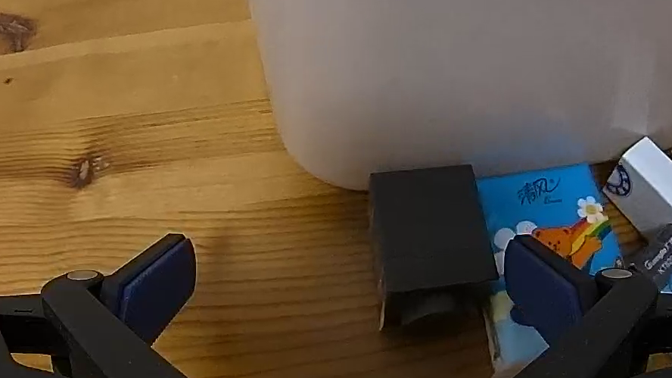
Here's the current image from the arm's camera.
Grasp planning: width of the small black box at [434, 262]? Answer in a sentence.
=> A grasp on the small black box at [434, 262] requires a jaw opening of about 3.4 cm.
